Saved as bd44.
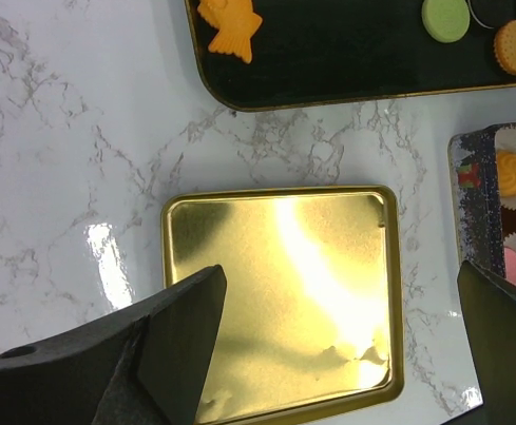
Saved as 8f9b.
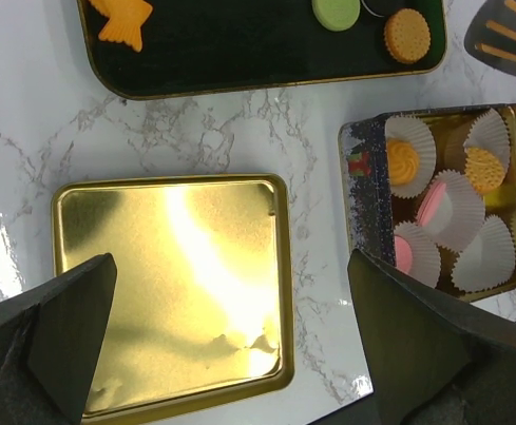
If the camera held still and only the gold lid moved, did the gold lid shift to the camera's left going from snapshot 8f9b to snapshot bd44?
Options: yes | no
no
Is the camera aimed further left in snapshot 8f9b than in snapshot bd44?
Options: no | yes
no
